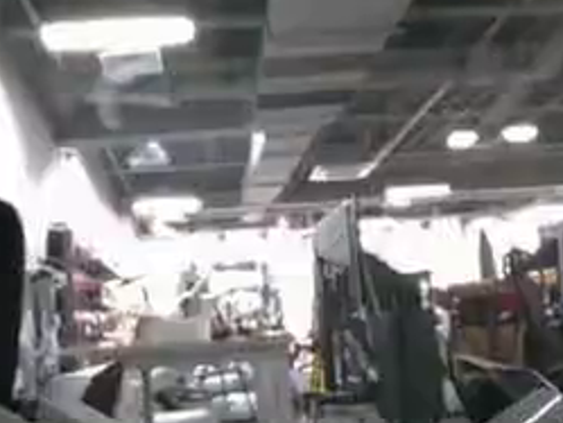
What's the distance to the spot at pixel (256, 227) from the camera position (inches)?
Maybe 36.8 in.
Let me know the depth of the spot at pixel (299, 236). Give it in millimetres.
Close to 926 mm.
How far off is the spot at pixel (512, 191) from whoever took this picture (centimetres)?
Looks like 94.0 cm.
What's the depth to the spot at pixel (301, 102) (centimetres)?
94.2 cm.
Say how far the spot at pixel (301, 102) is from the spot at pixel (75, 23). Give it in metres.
Somewhere around 0.312 m.
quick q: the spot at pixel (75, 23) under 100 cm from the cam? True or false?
True.
